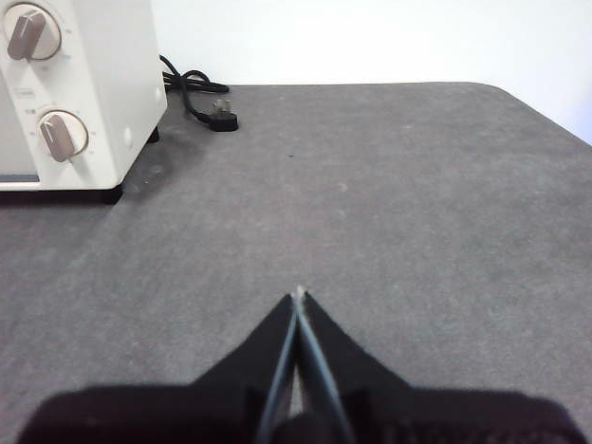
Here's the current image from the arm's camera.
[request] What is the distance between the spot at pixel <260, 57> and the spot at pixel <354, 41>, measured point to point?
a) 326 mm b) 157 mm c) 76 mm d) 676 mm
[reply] b)
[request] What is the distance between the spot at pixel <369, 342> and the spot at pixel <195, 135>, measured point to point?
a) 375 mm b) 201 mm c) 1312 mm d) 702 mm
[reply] a)
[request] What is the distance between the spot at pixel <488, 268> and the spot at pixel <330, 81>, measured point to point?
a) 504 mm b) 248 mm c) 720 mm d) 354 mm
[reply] a)
